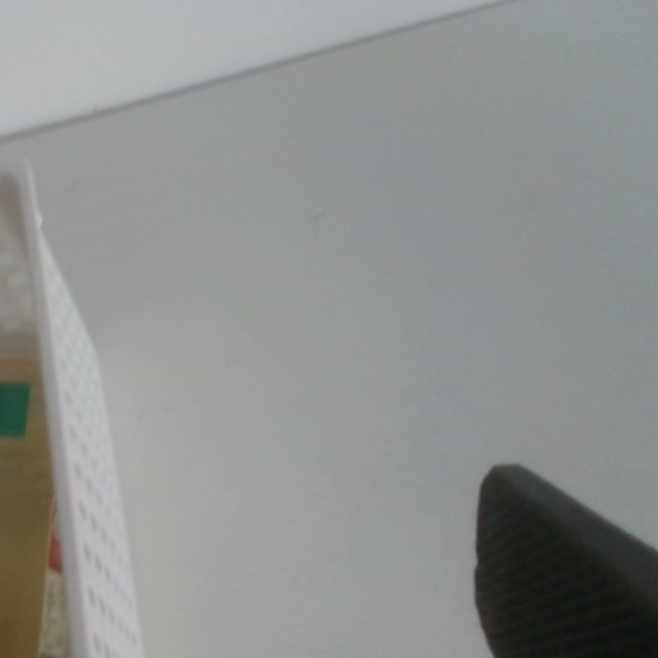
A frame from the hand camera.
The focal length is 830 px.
Measured from the fingertips, the pale-yellow drink bottle at column 4, row 503 is 24 cm away.
